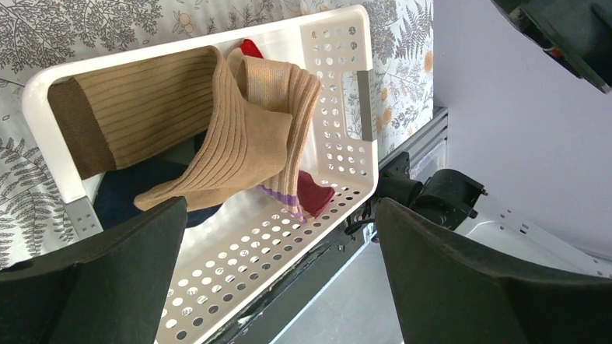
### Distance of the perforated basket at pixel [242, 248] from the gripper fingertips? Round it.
The perforated basket at pixel [242, 248] is 0.20 m away.

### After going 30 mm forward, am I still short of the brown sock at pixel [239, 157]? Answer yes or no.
Yes.

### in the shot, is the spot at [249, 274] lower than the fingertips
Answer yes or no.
Yes.

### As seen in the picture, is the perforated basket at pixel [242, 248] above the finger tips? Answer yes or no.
No.

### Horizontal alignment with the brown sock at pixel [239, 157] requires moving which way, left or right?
Pretty sure it's left.

